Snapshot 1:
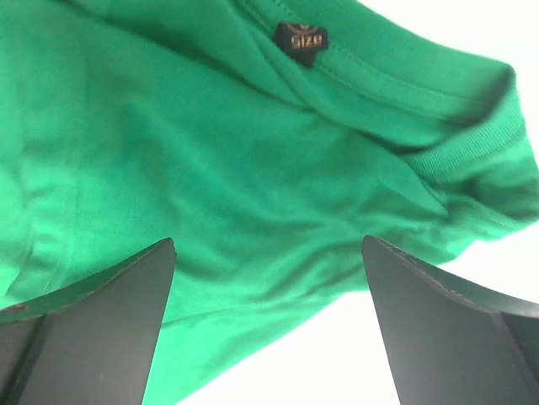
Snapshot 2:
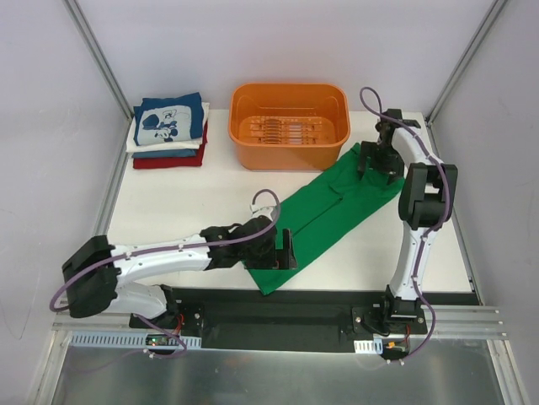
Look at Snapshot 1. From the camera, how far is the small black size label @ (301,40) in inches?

Approximately 5.1 inches.

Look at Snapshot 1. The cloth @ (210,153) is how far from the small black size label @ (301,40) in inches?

Approximately 2.6 inches.

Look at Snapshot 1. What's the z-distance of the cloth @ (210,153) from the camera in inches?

Approximately 6.3 inches.

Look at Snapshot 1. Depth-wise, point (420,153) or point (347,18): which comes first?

Point (347,18).

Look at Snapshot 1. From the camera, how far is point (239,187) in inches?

Approximately 6.7 inches.

